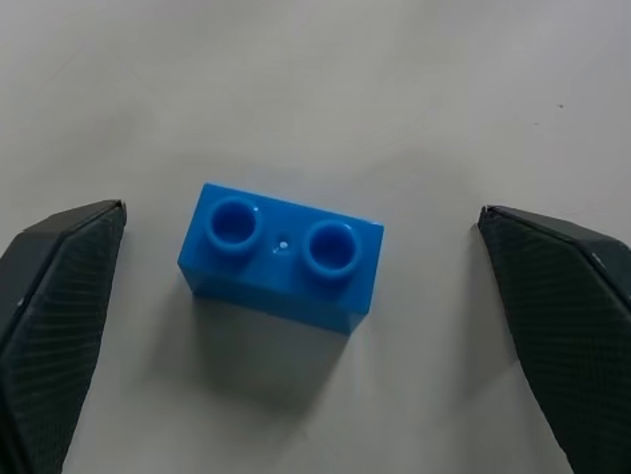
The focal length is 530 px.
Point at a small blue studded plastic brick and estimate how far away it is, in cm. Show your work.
Pixel: (282, 259)
Endpoints: (185, 236), (374, 283)
Span in the image = sqrt((374 - 185)**2 + (283 - 236)**2) = 195 px
Real span ~ 3.1 cm
Distance = focal length * real span / span in the image = 530 * 3.1 / 195 = 8.4 cm
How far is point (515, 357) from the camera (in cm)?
9.2
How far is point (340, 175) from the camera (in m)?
0.107
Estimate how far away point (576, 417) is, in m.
0.071
